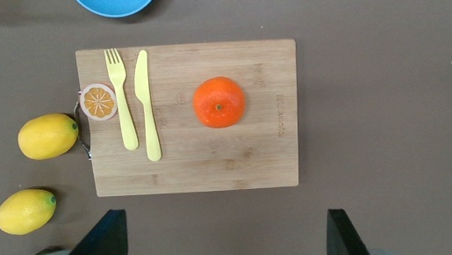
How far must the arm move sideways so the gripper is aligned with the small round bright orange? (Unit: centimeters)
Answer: 3 to the left
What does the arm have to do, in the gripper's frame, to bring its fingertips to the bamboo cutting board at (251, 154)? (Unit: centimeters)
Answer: 1 to the right; 8 down; 37 forward
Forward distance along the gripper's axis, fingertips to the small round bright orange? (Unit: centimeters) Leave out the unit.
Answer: 31
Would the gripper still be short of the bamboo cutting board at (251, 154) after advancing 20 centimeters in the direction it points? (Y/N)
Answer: Y
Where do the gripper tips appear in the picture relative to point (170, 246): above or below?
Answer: above
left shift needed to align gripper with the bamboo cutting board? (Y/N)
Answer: N
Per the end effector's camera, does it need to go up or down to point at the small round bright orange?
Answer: up
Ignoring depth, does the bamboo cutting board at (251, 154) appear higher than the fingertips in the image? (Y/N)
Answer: Y
